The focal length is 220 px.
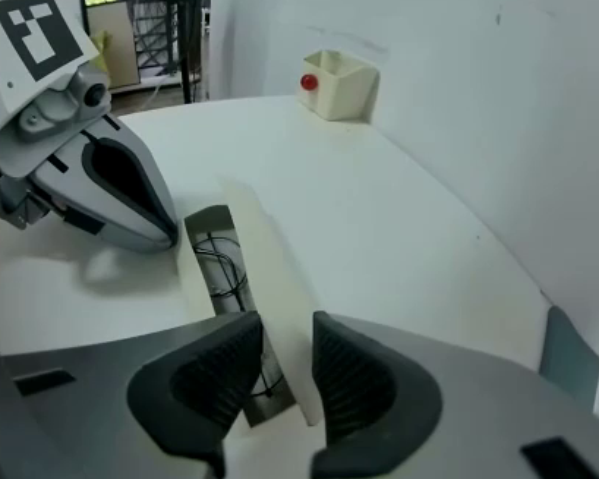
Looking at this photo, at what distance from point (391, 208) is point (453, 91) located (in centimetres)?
21.9

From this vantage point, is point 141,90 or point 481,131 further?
point 141,90

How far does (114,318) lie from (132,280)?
36mm

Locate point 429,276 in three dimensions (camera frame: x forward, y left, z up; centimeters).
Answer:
(23.3, -14.5, -4.4)

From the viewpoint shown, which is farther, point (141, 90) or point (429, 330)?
point (141, 90)

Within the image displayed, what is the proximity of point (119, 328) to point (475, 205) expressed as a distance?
0.471 meters

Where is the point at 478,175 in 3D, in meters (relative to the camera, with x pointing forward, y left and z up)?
(0.285, -0.280, 0.089)

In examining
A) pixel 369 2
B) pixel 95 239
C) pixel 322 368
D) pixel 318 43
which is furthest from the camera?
pixel 318 43

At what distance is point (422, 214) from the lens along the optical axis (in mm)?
285

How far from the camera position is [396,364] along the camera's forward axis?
6.7cm

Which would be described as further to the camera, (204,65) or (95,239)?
(204,65)

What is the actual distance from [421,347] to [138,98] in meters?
2.779

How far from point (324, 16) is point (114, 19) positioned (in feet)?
8.390

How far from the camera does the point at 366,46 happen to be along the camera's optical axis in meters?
0.333

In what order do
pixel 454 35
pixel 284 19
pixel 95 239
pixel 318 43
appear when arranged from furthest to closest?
1. pixel 284 19
2. pixel 318 43
3. pixel 454 35
4. pixel 95 239

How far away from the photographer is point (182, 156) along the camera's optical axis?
0.854 feet

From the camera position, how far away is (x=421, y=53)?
0.868 ft

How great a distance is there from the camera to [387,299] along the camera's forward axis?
20.9 centimetres

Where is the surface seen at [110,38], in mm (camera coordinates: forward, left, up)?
(1212, 1924, 1945)

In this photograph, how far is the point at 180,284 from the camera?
0.176 meters

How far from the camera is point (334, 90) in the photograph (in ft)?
1.107

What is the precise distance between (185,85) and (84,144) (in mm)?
1092

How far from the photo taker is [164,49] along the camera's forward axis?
1.860m
